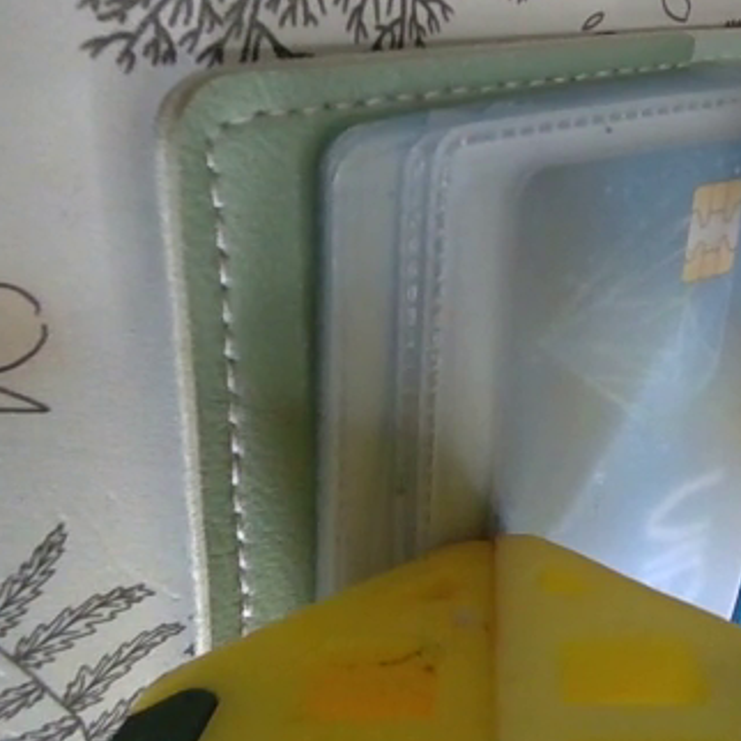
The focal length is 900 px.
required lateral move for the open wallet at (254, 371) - left
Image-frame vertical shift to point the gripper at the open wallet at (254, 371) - up
